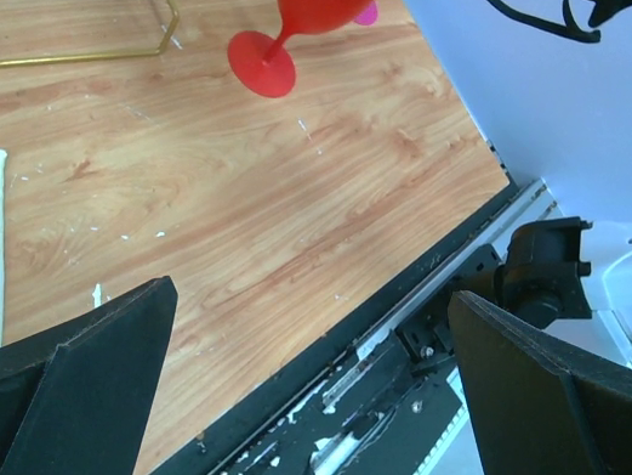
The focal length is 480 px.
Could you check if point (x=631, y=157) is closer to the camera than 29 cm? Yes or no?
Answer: no
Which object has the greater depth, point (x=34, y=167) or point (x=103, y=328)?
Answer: I think point (x=34, y=167).
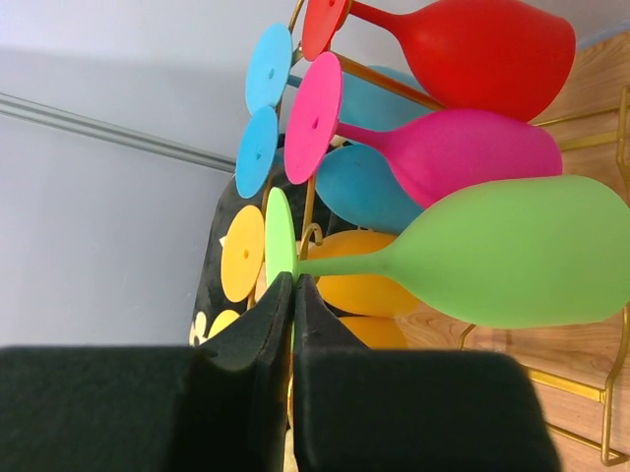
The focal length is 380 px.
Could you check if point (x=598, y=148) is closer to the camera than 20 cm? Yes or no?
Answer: no
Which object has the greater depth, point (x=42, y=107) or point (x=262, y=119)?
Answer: I think point (x=42, y=107).
